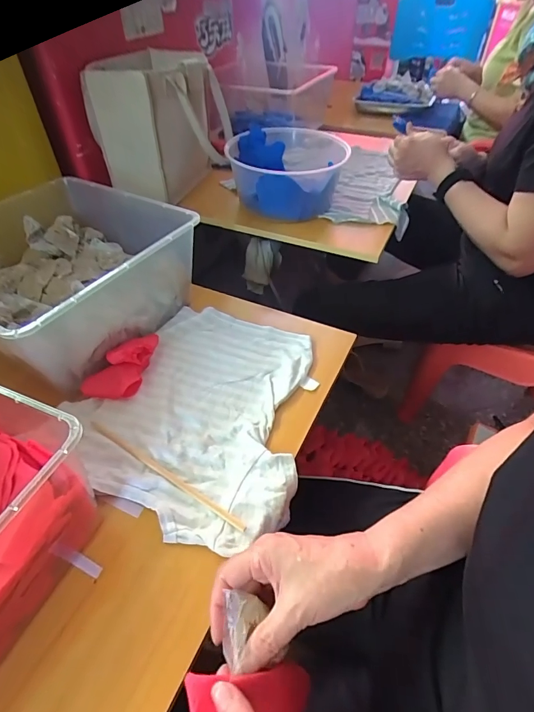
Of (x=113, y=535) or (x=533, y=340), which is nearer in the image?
(x=113, y=535)

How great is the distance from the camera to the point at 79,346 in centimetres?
49.0

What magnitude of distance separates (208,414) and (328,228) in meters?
0.430

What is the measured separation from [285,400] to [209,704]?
30.0 centimetres

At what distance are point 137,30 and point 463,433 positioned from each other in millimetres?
1193

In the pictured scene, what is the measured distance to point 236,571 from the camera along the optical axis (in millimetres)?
300

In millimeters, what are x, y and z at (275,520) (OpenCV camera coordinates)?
(8, 168, 400)

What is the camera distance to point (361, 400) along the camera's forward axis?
112.6 cm

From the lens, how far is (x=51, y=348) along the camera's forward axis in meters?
0.469

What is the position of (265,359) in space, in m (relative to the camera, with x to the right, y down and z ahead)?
(-0.003, 0.004, 0.549)

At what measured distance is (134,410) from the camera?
1.607ft

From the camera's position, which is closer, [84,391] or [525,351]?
[84,391]

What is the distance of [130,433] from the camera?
1.521 feet

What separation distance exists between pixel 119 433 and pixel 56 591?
16.5 cm

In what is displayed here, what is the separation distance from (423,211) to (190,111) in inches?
22.85

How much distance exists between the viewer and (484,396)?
1.118 m

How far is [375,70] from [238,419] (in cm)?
259.5

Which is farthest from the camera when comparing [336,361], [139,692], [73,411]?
[336,361]

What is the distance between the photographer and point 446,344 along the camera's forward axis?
813mm

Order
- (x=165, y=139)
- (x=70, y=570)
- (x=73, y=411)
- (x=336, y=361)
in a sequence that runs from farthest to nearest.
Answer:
(x=165, y=139)
(x=336, y=361)
(x=73, y=411)
(x=70, y=570)

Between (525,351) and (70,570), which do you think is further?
(525,351)

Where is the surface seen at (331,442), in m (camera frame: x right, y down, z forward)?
(0.147, 0.199, 0.899)

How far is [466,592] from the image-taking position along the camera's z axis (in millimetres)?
239
